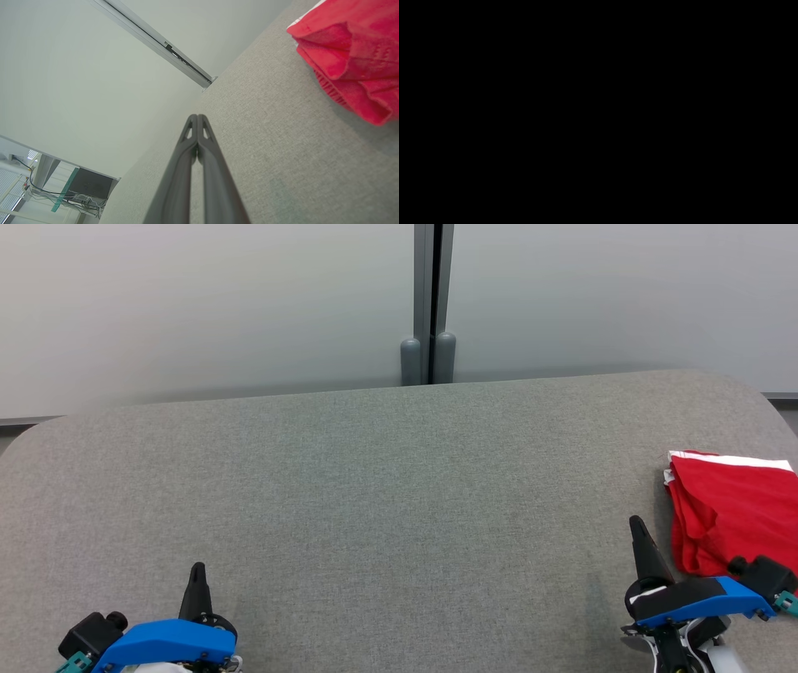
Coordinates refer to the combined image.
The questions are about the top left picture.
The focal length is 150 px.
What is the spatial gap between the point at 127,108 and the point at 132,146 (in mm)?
281

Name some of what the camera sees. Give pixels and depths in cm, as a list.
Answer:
- garment (352, 53): 8.0 cm

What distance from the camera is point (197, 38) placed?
0.610 metres

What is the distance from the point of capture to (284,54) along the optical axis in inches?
9.27

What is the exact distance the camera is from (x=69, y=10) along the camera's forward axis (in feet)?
1.689

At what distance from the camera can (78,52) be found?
599 mm

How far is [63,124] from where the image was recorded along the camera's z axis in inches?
31.36

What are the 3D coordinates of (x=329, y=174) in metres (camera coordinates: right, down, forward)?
(0.107, 0.052, 0.123)

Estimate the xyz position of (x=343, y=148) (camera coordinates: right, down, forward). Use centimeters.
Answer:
(12.0, 3.0, 12.4)

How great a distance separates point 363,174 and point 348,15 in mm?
120

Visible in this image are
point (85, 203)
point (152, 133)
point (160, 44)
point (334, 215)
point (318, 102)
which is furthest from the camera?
point (85, 203)

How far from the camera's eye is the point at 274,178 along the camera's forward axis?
0.153 meters

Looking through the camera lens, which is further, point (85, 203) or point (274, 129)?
point (85, 203)

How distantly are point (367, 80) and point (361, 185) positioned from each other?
0.077 m

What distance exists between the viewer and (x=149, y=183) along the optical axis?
0.362 m

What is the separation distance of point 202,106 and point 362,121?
0.896ft

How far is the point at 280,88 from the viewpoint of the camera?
0.204 m

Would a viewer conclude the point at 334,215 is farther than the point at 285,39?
No
